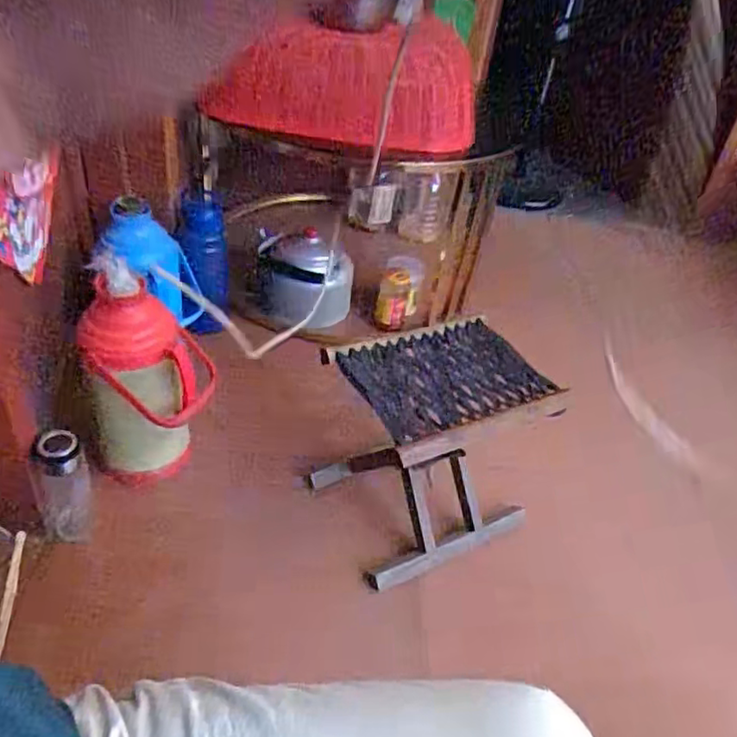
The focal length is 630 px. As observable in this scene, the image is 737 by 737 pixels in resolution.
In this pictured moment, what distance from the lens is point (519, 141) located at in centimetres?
140.1

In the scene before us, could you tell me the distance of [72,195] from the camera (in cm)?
112.4

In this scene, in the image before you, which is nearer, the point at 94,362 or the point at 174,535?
the point at 94,362

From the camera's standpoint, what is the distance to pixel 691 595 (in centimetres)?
94.3

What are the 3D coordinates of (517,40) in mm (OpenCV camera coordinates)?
(254, -559, 1071)

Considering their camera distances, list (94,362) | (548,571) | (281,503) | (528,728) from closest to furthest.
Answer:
(528,728) → (94,362) → (548,571) → (281,503)

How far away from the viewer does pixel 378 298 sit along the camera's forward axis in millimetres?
1495

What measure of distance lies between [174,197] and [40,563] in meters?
0.769

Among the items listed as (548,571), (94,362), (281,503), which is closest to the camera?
(94,362)

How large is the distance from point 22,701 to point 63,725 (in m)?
0.034

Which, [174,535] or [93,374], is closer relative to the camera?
[93,374]

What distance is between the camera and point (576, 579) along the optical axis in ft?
3.381

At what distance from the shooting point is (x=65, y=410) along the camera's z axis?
3.310ft

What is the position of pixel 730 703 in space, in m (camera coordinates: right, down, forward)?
(0.510, 0.472, 0.884)

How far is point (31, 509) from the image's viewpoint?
3.169 ft

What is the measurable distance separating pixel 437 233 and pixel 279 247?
0.593m

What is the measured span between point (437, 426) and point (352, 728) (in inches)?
20.04

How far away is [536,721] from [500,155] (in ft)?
4.009

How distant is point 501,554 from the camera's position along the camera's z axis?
107.9cm

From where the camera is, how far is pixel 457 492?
111.1 cm

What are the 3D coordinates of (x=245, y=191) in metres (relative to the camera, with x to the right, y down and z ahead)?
(-0.375, -0.540, 1.911)

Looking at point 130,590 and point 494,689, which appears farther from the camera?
point 130,590

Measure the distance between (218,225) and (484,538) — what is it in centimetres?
84.7
